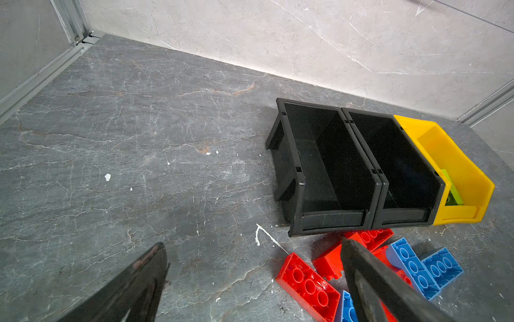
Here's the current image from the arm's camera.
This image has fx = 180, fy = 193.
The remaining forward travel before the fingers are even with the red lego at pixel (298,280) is 6.0 cm.
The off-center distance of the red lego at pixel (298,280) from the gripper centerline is 4.9 cm right.
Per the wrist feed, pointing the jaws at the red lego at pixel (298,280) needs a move down.
